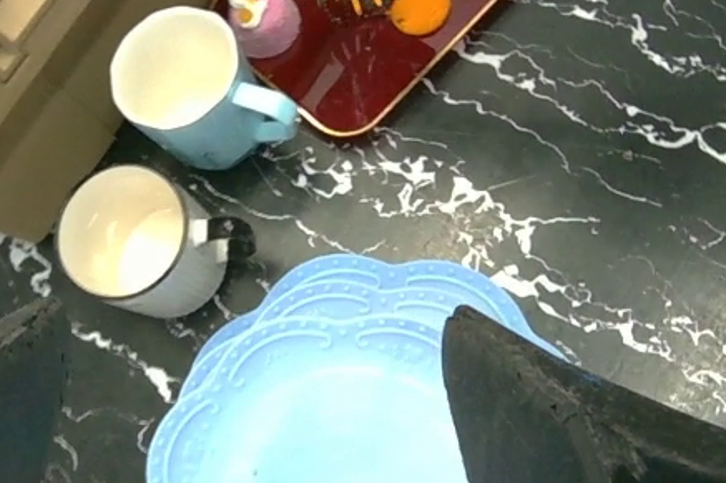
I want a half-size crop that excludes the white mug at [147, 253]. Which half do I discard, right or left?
left

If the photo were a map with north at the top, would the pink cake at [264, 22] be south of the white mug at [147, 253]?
no

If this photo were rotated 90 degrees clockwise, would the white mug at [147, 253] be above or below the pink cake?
above

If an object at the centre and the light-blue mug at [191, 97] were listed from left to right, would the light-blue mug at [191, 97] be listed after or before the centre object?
before

